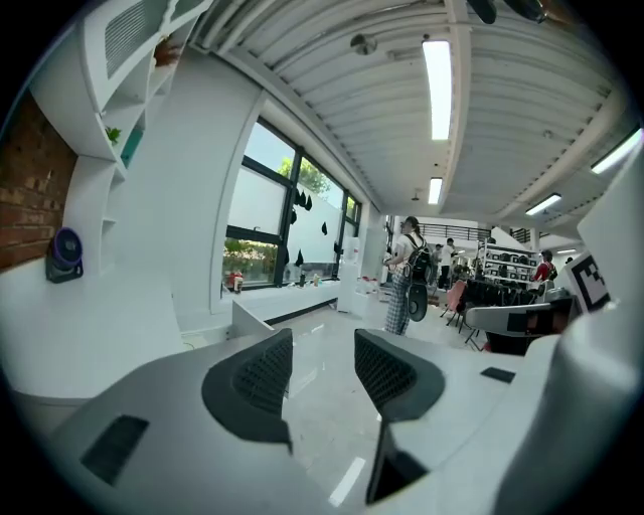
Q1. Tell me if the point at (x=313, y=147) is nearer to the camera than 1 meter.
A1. No.

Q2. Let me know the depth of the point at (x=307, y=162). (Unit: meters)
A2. 2.256 meters.

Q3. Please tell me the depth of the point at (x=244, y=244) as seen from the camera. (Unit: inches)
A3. 64.8 inches.

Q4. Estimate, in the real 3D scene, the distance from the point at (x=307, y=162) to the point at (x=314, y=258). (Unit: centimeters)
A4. 166.4 centimeters.

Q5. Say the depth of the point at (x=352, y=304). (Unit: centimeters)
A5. 244.7 centimeters.

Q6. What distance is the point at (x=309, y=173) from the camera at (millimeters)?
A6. 2338 millimeters.

